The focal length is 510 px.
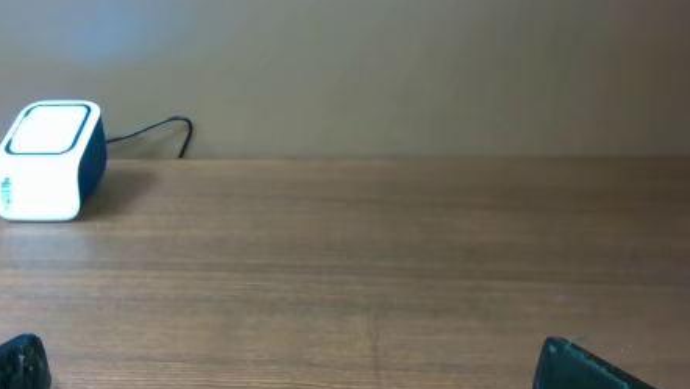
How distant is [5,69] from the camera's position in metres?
0.561

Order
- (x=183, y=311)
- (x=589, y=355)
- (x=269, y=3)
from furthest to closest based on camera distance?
(x=269, y=3) → (x=183, y=311) → (x=589, y=355)

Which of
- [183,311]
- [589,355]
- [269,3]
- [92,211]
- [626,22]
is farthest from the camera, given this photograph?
[626,22]

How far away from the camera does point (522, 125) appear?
2.152 feet

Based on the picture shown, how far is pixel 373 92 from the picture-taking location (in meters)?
0.618

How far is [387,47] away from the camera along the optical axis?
0.594m

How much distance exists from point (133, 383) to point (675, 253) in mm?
470

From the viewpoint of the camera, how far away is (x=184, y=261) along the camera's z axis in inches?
17.08

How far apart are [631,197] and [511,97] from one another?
0.171 m

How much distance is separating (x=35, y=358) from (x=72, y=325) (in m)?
0.313

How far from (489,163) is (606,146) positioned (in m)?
0.159

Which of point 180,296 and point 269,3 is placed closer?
point 180,296

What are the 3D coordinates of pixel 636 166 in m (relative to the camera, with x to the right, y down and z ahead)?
(0.354, -0.035, 0.656)

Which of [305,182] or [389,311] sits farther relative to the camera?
[305,182]

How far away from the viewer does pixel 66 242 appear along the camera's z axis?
1.469ft

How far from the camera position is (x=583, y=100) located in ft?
2.124

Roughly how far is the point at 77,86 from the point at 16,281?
280mm

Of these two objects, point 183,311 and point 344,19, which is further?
point 344,19

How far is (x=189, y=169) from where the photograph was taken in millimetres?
599

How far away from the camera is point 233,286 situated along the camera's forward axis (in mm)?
408

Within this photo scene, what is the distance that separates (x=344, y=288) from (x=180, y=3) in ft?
1.212

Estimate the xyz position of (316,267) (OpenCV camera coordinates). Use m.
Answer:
(-0.026, 0.062, 0.436)

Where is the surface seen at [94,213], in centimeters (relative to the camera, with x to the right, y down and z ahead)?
(-25.7, 1.9, 49.5)
